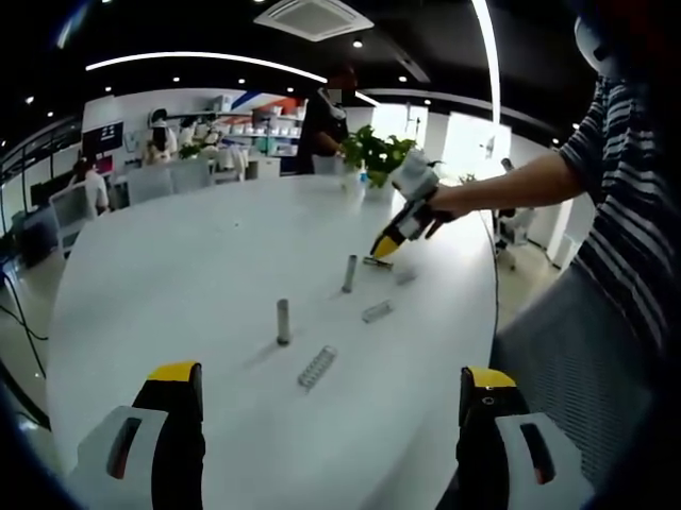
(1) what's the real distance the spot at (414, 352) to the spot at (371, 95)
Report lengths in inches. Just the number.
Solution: 248.5
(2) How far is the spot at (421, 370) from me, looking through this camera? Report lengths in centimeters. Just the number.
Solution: 21.9
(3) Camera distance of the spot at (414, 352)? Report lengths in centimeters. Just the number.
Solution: 24.2
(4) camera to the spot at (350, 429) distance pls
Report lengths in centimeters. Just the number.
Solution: 15.6
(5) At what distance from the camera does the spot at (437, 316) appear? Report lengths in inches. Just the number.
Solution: 12.0
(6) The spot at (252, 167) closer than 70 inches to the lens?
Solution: No
